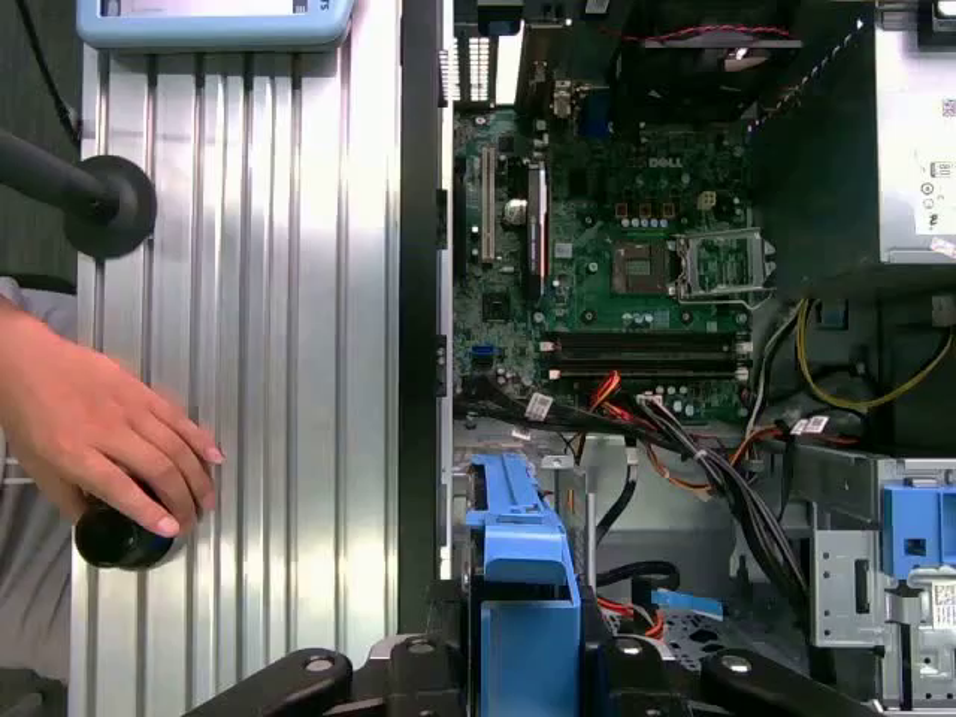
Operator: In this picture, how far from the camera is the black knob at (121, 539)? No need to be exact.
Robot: Approximately 42 centimeters.
